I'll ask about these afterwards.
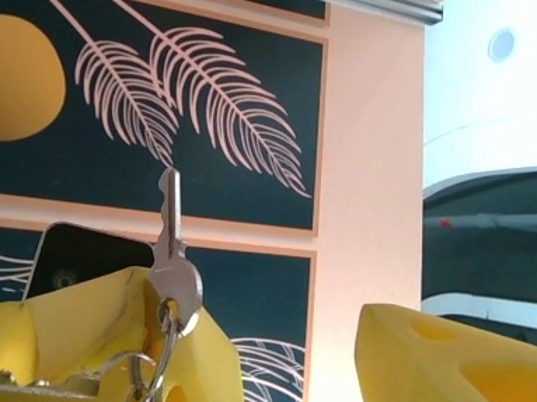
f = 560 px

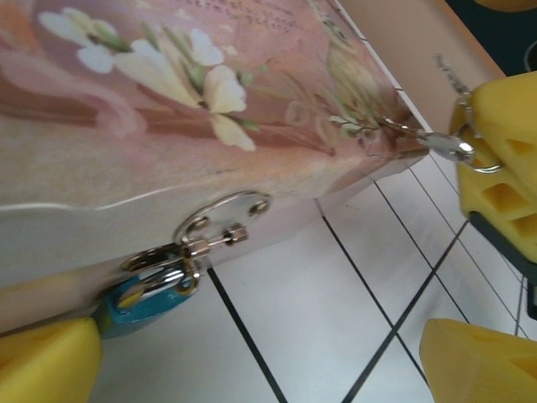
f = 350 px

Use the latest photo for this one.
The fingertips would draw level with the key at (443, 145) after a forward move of 0.03 meters.
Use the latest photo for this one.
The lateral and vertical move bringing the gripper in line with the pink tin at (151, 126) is 0.02 meters left and 0.06 meters up.
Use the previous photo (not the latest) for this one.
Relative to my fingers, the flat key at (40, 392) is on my left.
